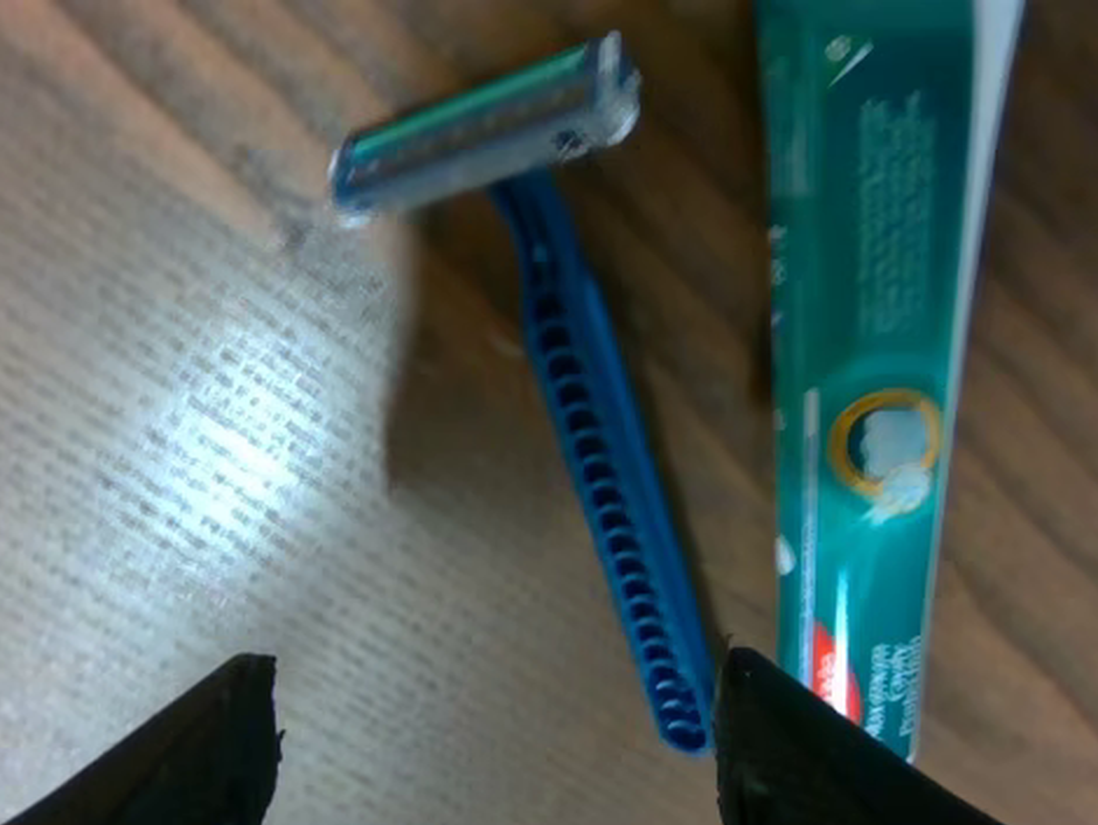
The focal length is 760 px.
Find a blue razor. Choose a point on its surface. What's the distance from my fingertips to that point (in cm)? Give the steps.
Where the fingertips would meet: at (471, 691), depth ≈ 9.5 cm
Blue razor: at (552, 113), depth ≈ 8.4 cm
Forward = object depth - fingertip depth = 8.4 - 9.5 = -1.1 cm
Right of the fingertips ≈ 0.9 cm
Down from the fingertips ≈ -6.8 cm
Total distance = √(forward² + right² + down²) = √((-1.1)² + 0.9² + (-6.8)²) = 6.9 cm
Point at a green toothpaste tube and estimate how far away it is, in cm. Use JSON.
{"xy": [884, 68], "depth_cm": 9.3}
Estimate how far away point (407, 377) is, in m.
0.120
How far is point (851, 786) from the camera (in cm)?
6.1
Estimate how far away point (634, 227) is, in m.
0.111
